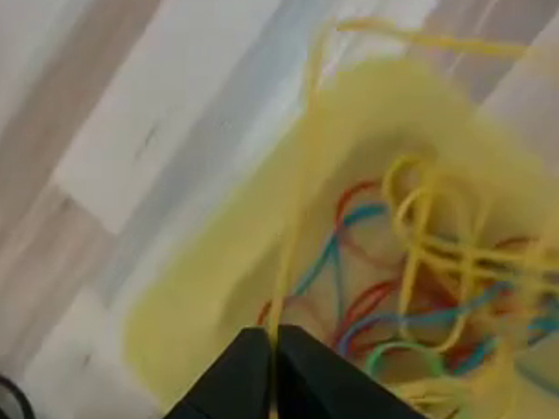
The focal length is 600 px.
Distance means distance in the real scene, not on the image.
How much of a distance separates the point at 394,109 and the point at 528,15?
56mm

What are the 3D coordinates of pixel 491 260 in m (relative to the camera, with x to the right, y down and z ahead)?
(0.078, 0.019, 0.227)

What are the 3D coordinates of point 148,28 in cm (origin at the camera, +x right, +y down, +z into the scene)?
(-5.8, -7.9, 26.1)

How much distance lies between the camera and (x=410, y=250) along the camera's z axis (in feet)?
0.765

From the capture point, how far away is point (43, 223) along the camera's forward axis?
26.9 cm

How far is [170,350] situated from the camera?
0.254 m

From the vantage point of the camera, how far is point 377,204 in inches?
9.33

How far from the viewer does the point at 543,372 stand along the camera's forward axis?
22.2cm

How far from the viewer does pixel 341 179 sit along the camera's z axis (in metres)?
0.241

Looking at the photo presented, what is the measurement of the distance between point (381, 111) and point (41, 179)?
155 millimetres

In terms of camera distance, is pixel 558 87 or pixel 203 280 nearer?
pixel 558 87

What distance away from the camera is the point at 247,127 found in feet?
0.819

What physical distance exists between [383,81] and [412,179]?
39 millimetres

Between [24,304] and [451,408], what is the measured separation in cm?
19.3

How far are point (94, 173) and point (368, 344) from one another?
140 millimetres

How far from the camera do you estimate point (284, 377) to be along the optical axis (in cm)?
8.9

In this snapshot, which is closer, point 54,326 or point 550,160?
point 550,160

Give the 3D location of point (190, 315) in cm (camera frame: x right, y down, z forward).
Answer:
(-3.9, 4.6, 25.2)

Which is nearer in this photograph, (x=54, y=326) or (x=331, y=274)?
(x=331, y=274)

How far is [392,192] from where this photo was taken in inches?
9.29

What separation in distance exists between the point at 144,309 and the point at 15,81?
0.409ft
